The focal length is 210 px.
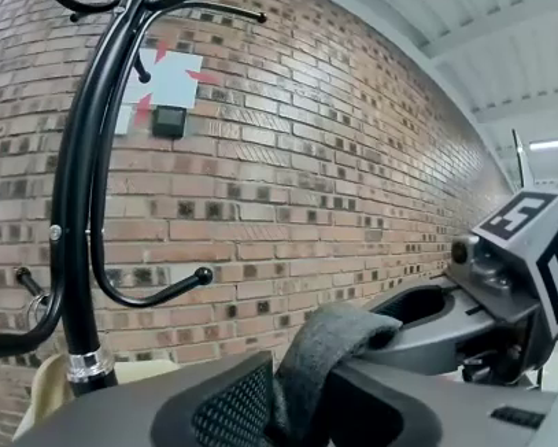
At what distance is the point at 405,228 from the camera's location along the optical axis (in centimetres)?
97.7

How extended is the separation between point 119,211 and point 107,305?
0.243 m

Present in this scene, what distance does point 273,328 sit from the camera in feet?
2.036

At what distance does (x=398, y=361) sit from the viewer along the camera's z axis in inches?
3.35

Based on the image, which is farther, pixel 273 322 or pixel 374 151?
pixel 374 151

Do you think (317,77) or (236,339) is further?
(317,77)

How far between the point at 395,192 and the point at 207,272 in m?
1.005

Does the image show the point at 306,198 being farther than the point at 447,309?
Yes

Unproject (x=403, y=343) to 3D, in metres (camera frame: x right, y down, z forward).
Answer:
(0.069, 0.064, 0.090)

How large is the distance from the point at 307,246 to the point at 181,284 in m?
0.535

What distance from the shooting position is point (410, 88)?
1.141 meters

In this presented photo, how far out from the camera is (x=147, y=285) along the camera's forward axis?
0.477 metres

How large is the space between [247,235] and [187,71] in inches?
21.38

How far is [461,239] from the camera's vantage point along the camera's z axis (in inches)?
4.94

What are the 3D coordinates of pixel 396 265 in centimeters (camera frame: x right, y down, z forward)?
(59.5, 20.0, 93.4)

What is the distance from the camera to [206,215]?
56.2 cm

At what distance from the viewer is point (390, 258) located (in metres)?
0.907
